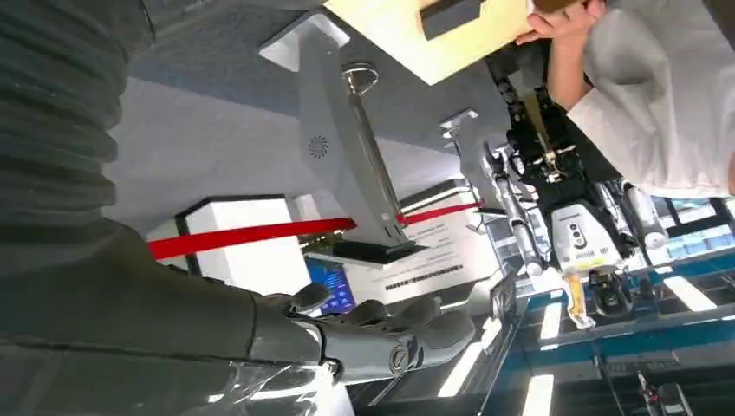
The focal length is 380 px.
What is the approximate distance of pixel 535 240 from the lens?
206.8cm

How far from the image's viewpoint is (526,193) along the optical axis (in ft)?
7.049

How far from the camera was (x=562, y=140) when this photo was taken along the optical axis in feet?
6.470

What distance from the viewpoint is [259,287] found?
3414mm

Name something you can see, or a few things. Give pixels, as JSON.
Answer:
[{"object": "small dark box", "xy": [452, 13]}]

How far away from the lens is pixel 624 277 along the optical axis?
6.301 feet
